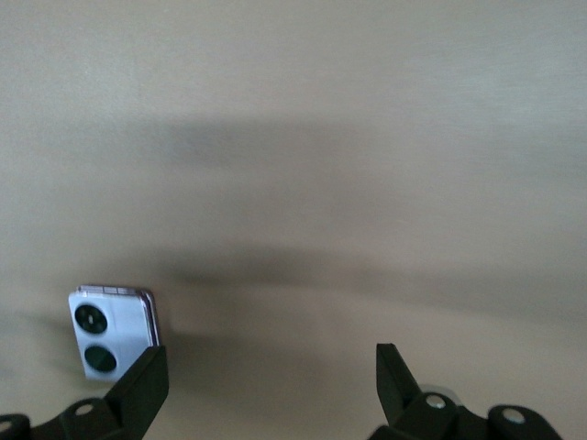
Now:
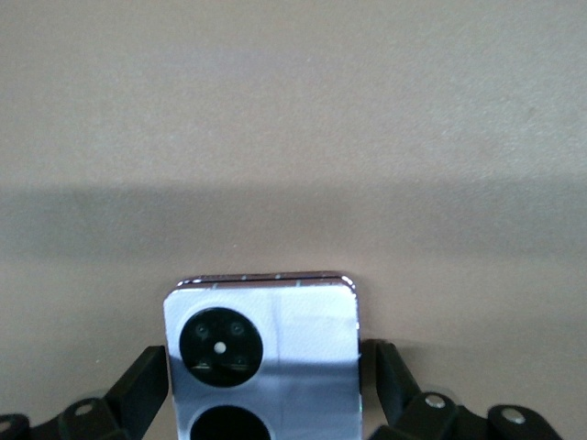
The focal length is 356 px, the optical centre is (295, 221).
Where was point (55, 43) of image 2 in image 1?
[17, 172]
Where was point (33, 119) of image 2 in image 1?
[12, 205]
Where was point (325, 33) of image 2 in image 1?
[130, 180]
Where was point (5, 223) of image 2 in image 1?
[6, 250]
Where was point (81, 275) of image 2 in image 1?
[40, 277]
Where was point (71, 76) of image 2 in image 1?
[26, 187]
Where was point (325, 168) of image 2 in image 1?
[137, 242]
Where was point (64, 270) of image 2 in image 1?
[33, 274]
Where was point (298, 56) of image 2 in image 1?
[120, 190]
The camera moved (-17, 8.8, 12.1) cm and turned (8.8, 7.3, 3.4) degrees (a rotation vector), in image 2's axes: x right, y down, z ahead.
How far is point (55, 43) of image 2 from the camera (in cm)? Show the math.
Match in image 1: (17, 172)
Lens distortion: small
Corrected for the turn = (17, 172) rotated by (-8.8, -7.3, -3.4) degrees = (-63, 244)
Parallax in y = 244 - 43 = 201 px
Pixels from centre = 244 - 221 = 23 px
Depth = (focal length · move down - pixels from centre · move ahead) / parallax = (356 · 8.8 - 23 · 12.1) / 201 = (3132.8 - 278.3) / 201 = 2854.5 / 201 = 14.2 cm
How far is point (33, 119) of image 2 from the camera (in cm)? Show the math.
Match in image 1: (12, 205)
Lens distortion: small
Corrected for the turn = (12, 205) rotated by (-8.8, -7.3, -3.4) degrees = (-73, 282)
Parallax in y = 282 - 119 = 163 px
Pixels from centre = 282 - 221 = 61 px
Depth = (focal length · move down - pixels from centre · move ahead) / parallax = (356 · 8.8 - 61 · 12.1) / 163 = (3132.8 - 738.1) / 163 = 2394.7 / 163 = 14.7 cm
